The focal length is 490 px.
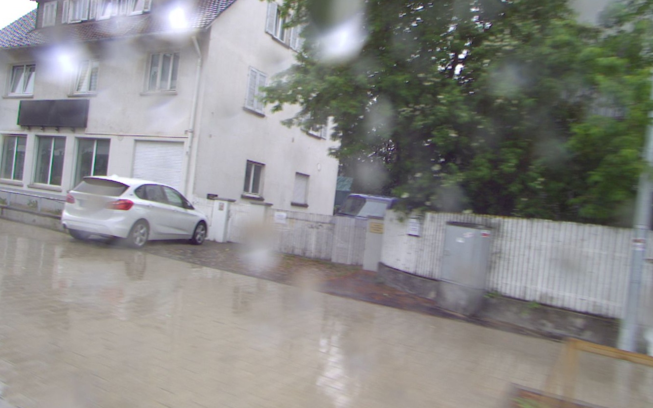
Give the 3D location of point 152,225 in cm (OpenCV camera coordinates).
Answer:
(-412, 50, 1150)

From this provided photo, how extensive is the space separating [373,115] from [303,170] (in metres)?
11.7

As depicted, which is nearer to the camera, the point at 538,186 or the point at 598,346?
the point at 598,346

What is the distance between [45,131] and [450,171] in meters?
17.3

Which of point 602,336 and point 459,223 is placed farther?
point 459,223

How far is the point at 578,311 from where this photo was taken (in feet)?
22.4

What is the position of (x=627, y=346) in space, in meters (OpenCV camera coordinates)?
(3.77, 1.72, 6.08)

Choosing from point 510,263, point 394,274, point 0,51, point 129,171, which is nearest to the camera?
point 510,263

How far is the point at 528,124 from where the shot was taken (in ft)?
26.3

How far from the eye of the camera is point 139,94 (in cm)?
1715

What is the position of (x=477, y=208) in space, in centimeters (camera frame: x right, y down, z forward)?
(283, 8, 911)

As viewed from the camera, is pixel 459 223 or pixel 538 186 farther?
pixel 459 223

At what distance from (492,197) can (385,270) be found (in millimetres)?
2675

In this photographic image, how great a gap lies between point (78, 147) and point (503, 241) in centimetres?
1693

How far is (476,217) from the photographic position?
8.15 meters

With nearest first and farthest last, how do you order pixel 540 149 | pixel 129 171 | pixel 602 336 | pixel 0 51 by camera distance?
1. pixel 602 336
2. pixel 540 149
3. pixel 129 171
4. pixel 0 51

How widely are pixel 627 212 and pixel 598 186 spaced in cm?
117

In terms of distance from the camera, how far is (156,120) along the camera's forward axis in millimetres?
16638

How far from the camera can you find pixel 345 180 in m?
35.8

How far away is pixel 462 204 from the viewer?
29.0ft

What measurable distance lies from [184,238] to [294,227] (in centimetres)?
300

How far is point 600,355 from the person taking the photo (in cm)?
628

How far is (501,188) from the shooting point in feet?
30.6
